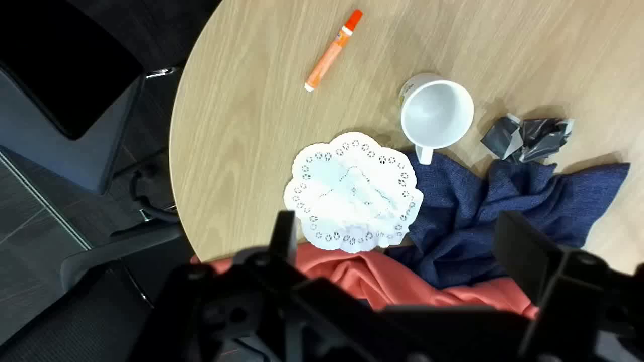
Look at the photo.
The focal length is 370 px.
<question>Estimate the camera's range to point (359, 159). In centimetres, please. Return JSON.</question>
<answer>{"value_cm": 60.7}</answer>
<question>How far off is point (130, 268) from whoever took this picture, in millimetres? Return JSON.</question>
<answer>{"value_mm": 1123}</answer>
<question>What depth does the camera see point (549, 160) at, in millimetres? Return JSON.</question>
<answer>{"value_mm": 611}</answer>
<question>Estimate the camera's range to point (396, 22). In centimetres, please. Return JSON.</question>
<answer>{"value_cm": 51.3}</answer>
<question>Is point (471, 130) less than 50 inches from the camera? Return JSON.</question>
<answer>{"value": true}</answer>
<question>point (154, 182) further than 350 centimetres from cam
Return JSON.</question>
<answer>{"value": false}</answer>
